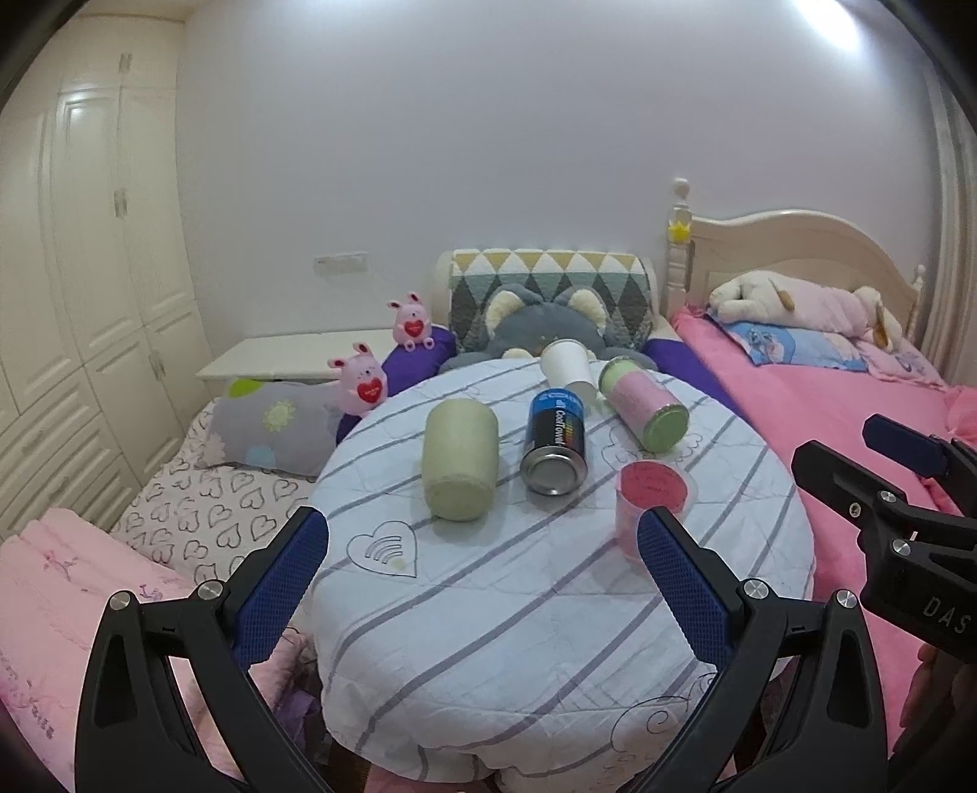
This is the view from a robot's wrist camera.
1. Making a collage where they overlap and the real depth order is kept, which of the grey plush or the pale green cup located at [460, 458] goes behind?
the grey plush
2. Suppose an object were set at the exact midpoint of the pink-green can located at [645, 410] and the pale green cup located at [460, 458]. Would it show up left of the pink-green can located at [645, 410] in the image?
yes
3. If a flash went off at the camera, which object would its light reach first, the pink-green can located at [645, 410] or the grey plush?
the pink-green can
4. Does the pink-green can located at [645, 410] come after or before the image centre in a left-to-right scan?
after
